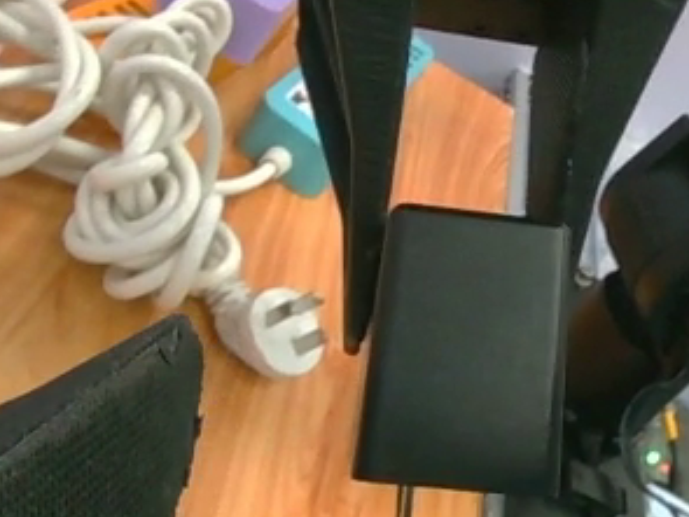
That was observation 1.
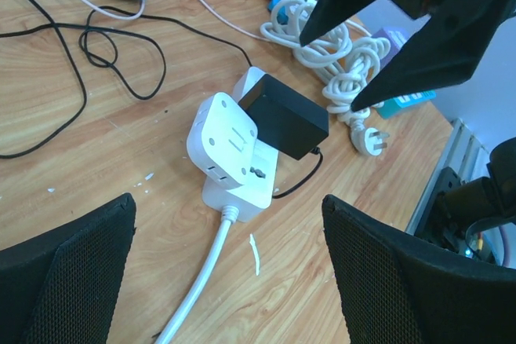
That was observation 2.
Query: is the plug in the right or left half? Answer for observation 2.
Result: right
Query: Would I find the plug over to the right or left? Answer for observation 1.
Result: right
